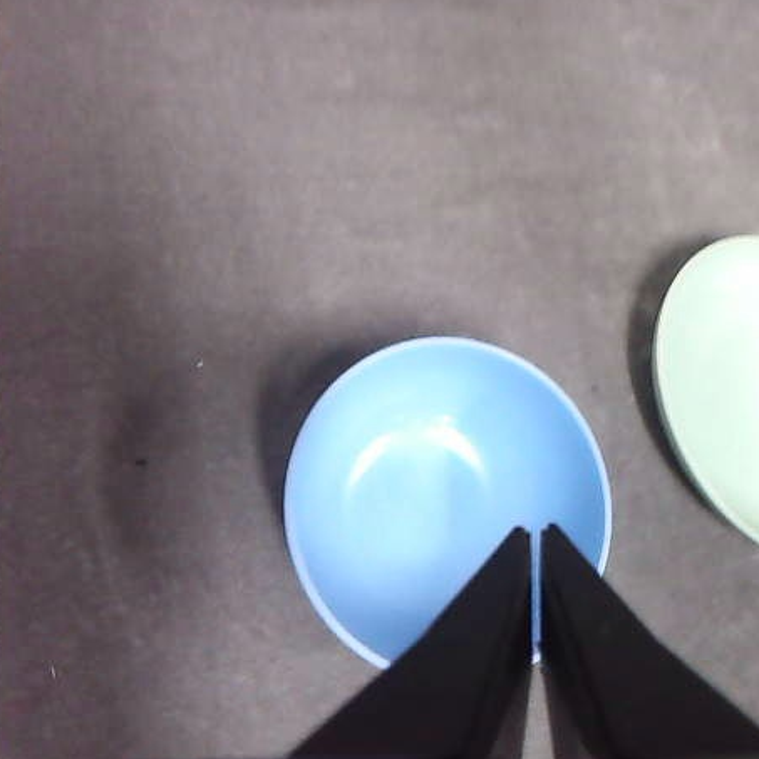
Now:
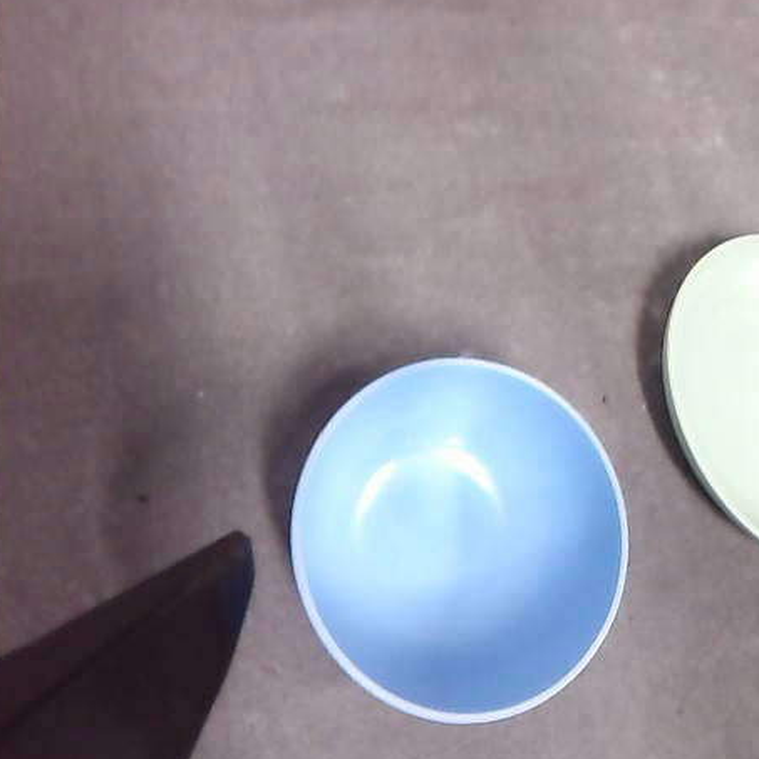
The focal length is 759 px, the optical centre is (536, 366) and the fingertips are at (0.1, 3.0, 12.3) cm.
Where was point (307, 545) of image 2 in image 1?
[300, 508]
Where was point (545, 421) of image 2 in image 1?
[535, 403]
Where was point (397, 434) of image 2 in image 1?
[391, 408]
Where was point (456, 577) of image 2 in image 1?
[442, 551]
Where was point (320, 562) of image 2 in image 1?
[311, 526]
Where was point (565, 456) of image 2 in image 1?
[553, 439]
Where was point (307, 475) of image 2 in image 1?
[301, 440]
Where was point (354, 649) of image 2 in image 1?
[342, 612]
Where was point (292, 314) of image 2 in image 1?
[292, 291]
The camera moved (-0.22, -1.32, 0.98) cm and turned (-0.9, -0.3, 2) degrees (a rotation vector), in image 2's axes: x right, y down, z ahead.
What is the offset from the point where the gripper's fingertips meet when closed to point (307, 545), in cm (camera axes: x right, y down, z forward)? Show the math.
Match in image 1: (300, 508)
Lens distortion: small
With the camera's turn undone = (300, 508) rotated by (0.9, 0.3, -2) degrees = (310, 504)
Disparity in y = 504 - 545 = -41 px
Pixels from centre = 504 - 366 = 138 px
Depth = (focal length · move down - pixels from centre · move ahead) / disparity = (759 · (-1.32) - 138 · 0.98) / (-41) = (-1001.88 - 135.24) / (-41) = -1137.12 / (-41) = 27.7 cm
Right of the camera = (x - centre x) · depth / focal length = (307 - 536) · 27.7 / 759 = -8.4 cm
Down from the camera = (y - centre y) · depth / focal length = (545 - 366) · 27.7 / 759 = 6.5 cm
From the fingertips = (right, down, depth) - fingertips = (-8.4, 6.5, 27.7) - (0.1, 3.0, 12.3) = (-8.5, 3.5, 15.4) cm
If I closed now, would that point be between the fingertips? no
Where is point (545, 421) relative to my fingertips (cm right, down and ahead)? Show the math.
Match in image 1: (535, 403)
Lens distortion: small
With the camera's turn undone = (535, 403) rotated by (0.9, 0.3, -2) degrees = (540, 391)
Disparity in y = 391 - 421 = -30 px
Pixels from centre = 391 - 366 = 25 px
Depth = (focal length · move down - pixels from centre · move ahead) / disparity = (759 · (-1.32) - 25 · 0.98) / (-30) = (-1001.88 - 24.5) / (-30) = -1026.38 / (-30) = 34.2 cm
Right of the camera = (x - centre x) · depth / focal length = (545 - 536) · 34.2 / 759 = 0.4 cm
Down from the camera = (y - centre y) · depth / focal length = (421 - 366) · 34.2 / 759 = 2.5 cm
From the fingertips = (right, down, depth) - fingertips = (0.4, 2.5, 34.2) - (0.1, 3.0, 12.3) = (0.3, -0.5, 21.9) cm
If I closed now, would that point be between the fingertips? no
